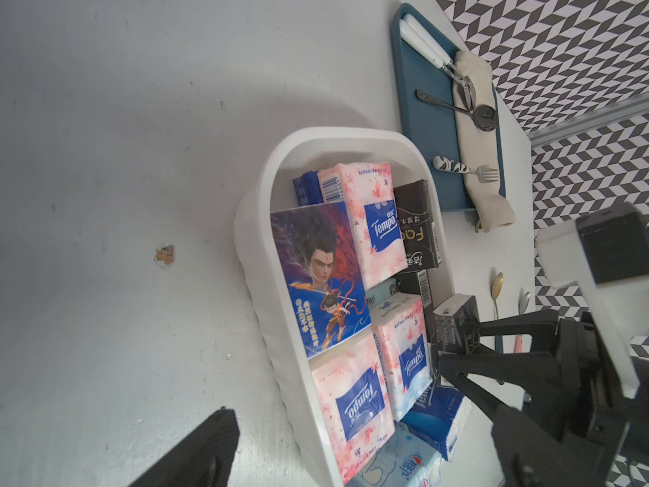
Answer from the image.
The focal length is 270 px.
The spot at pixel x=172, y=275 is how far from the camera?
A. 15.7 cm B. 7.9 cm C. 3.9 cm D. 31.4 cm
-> A
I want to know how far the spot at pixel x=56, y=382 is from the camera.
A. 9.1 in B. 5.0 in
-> B
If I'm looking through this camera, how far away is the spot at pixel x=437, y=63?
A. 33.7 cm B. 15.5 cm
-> A
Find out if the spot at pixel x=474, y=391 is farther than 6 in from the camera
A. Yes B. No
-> A
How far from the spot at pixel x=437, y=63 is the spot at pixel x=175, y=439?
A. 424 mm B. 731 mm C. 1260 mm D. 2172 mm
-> A
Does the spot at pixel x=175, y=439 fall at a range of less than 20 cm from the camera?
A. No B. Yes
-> B
